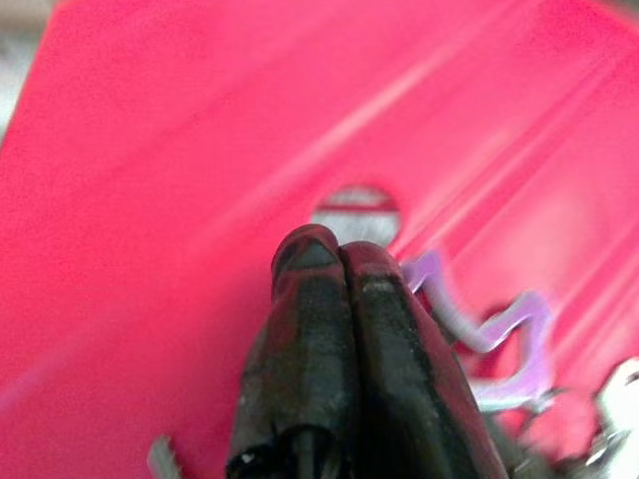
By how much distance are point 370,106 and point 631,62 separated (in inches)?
4.09

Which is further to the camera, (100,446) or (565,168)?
(565,168)

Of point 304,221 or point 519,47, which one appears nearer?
point 304,221

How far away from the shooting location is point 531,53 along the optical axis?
159 millimetres

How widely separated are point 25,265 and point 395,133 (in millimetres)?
120

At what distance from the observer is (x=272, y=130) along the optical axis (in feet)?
0.449

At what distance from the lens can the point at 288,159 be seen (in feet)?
0.438

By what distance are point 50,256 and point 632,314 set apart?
0.170 m

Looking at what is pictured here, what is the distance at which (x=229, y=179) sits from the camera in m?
0.128

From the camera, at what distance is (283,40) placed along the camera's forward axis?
0.488 ft

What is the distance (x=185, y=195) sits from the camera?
4.90 inches

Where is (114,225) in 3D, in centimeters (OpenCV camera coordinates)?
(-6.0, -0.4, 11.9)

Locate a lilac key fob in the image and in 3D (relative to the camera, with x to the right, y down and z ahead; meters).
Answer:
[536,339], at (0.059, 0.027, 0.113)

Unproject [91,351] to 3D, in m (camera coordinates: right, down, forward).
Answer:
(-0.058, 0.029, 0.104)

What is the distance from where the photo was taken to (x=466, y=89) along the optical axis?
0.151 metres

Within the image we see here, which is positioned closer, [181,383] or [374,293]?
[374,293]

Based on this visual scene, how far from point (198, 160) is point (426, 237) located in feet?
0.249

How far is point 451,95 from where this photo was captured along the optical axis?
14.9cm
